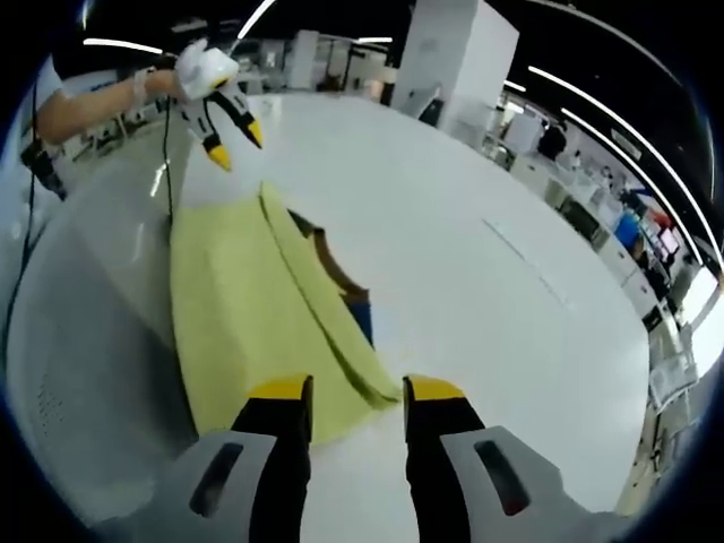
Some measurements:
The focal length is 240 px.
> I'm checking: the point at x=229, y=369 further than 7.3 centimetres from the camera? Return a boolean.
True
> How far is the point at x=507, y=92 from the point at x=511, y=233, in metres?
5.555 metres
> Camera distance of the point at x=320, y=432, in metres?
0.159 metres
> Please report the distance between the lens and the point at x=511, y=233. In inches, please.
18.3 inches
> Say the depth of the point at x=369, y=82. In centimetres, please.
391.7 centimetres
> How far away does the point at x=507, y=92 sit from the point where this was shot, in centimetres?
330.1 centimetres
